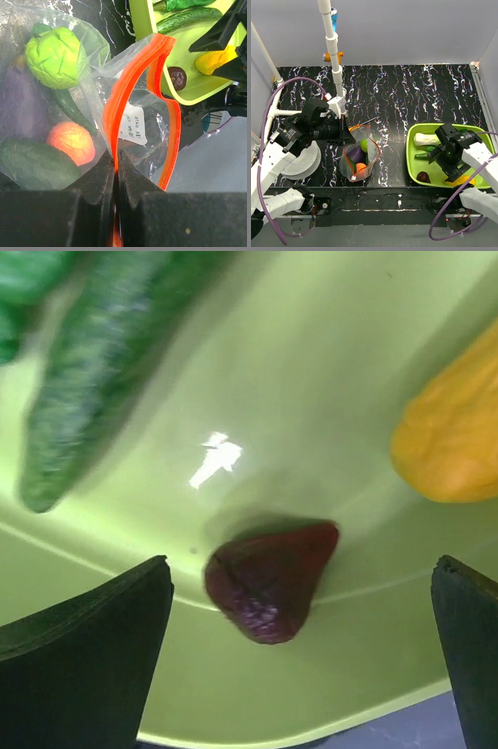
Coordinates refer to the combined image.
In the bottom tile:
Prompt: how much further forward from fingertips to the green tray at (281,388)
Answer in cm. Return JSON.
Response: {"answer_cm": 6.0}

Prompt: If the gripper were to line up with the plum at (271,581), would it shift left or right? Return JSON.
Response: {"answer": "left"}

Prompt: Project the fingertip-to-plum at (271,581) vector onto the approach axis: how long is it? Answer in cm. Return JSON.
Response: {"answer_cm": 1.6}

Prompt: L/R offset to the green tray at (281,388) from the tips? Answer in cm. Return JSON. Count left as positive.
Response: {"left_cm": 0.7}

